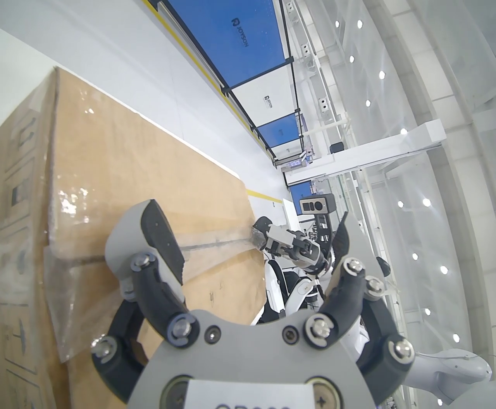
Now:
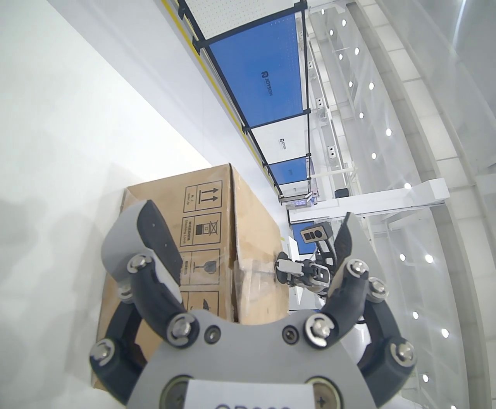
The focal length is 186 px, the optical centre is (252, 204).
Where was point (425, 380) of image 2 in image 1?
[428, 313]
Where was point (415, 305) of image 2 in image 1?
[414, 247]
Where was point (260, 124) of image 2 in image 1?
[240, 83]
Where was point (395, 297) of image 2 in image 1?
[395, 244]
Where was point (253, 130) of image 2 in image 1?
[234, 90]
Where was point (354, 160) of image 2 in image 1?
[347, 111]
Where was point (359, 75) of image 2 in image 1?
[346, 12]
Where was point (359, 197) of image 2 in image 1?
[354, 150]
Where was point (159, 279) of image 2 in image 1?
on the gripper
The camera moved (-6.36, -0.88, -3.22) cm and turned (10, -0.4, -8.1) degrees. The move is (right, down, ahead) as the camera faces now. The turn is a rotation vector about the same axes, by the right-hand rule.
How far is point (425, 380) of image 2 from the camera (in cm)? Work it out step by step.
Match in image 1: (428, 313)
Lens distortion: too large to triangulate
Estimated depth ≈ 538.3 cm
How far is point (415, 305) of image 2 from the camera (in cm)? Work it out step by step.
Match in image 1: (414, 247)
Lens distortion: too large to triangulate
Estimated depth ≈ 623.8 cm
